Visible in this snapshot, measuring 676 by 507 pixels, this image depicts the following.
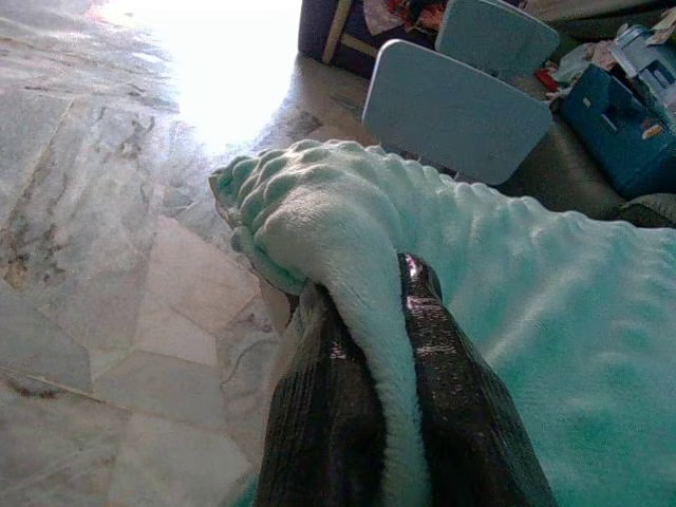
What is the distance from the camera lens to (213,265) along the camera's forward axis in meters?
1.021

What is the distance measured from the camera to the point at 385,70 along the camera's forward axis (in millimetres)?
749

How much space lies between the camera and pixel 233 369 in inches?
34.56

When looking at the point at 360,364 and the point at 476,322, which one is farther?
the point at 476,322

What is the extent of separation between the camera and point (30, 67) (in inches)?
50.38

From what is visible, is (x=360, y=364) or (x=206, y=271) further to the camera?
(x=206, y=271)

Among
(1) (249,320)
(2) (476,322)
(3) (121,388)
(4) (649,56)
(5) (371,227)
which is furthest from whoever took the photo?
(4) (649,56)

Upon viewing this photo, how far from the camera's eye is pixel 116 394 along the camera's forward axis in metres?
0.780

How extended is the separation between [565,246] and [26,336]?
3.068 ft

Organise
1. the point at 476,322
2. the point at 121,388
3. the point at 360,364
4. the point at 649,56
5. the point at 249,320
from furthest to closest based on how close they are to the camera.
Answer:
the point at 649,56, the point at 249,320, the point at 121,388, the point at 476,322, the point at 360,364

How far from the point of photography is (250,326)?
94.9cm

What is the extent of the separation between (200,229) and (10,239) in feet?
1.260

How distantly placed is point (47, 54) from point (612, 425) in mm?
1731

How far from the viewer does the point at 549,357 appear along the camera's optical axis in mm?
107

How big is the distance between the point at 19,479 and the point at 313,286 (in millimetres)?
829

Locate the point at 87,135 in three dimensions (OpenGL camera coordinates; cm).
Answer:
(-69.8, 32.6, -116.7)

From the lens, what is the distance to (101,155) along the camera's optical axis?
44.69 inches

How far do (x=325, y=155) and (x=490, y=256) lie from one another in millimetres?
60

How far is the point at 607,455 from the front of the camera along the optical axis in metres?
0.091

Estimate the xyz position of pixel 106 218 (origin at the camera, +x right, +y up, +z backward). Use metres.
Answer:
(-0.555, 0.088, -1.005)

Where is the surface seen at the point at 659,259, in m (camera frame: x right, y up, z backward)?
(0.107, -0.001, -0.148)

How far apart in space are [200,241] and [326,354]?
3.460 feet

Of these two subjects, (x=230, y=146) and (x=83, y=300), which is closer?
(x=83, y=300)
